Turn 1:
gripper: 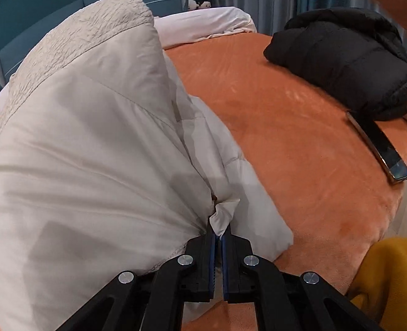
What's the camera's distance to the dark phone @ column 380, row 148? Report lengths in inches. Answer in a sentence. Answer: The camera sees the dark phone @ column 380, row 148 at a depth of 8.2 inches.
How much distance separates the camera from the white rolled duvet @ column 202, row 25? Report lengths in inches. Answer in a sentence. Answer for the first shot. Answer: The z-distance from the camera to the white rolled duvet @ column 202, row 25 is 31.5 inches.
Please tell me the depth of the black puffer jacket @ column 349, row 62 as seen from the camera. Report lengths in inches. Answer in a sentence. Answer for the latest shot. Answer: The range from the camera to the black puffer jacket @ column 349, row 62 is 10.6 inches.
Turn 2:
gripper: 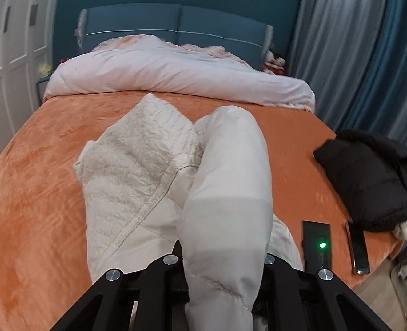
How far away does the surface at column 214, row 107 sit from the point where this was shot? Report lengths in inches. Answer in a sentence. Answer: The depth at the surface at column 214, row 107 is 34.6 inches.
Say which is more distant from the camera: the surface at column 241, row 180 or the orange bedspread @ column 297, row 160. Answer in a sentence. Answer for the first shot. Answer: Of the surface at column 241, row 180 and the orange bedspread @ column 297, row 160, the more distant from the viewpoint is the orange bedspread @ column 297, row 160.
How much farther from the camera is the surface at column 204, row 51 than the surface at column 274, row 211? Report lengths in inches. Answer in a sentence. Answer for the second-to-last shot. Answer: The depth gap between the surface at column 274, row 211 and the farther surface at column 204, row 51 is 19.7 inches.
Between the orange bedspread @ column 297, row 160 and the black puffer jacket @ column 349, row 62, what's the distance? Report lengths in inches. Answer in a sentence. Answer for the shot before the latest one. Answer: The direct distance between the orange bedspread @ column 297, row 160 and the black puffer jacket @ column 349, row 62 works out to 11.4 inches.
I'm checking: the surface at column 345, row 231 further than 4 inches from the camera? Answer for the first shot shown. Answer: Yes.
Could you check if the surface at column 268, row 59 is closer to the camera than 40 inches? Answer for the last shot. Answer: No.
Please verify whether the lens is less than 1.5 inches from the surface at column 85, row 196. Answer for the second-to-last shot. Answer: No.
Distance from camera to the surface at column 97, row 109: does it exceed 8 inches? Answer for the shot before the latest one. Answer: No.
